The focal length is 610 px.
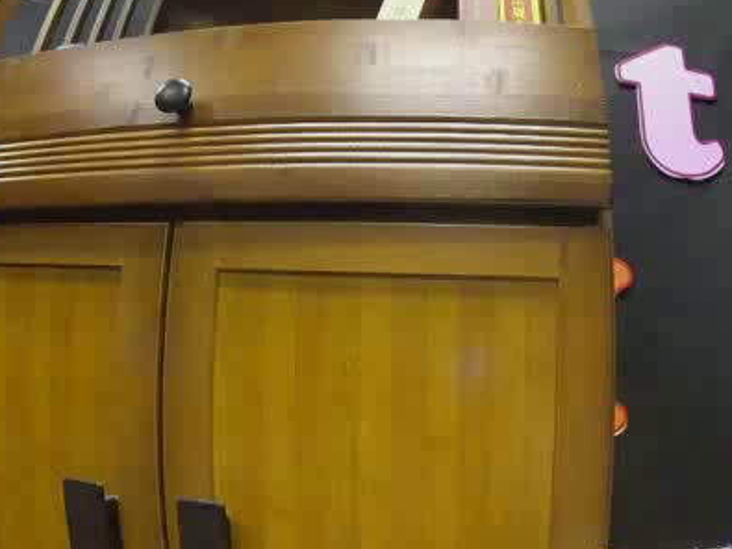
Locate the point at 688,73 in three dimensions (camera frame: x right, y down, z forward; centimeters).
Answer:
(58.8, -43.1, 92.8)

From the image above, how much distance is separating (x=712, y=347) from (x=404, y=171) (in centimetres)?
71.9

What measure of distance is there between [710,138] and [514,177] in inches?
30.23

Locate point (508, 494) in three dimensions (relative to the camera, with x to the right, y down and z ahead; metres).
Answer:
(0.084, 0.151, 0.329)

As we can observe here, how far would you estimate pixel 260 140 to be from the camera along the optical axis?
38.5 centimetres

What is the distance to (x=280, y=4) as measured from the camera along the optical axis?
0.89m

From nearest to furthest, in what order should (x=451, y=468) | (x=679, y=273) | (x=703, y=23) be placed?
(x=451, y=468)
(x=679, y=273)
(x=703, y=23)

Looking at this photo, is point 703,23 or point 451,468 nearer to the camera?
point 451,468

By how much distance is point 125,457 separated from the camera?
1.176 ft

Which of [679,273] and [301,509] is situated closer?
[301,509]

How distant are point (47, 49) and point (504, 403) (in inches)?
26.64

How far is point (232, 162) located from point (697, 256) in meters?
0.79

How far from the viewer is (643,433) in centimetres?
81.6

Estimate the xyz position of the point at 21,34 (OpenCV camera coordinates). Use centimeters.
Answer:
(-76.1, -58.5, 103.4)

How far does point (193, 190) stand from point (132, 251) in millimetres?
64

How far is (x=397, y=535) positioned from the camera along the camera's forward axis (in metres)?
0.33

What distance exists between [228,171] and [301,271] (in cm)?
9.1

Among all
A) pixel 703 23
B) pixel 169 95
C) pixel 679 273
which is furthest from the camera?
pixel 703 23

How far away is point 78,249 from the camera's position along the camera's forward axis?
39.1cm

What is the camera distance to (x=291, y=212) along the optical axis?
1.266 ft

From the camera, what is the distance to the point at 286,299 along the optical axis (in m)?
0.37

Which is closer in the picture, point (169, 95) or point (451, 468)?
point (451, 468)

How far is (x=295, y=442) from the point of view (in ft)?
1.15
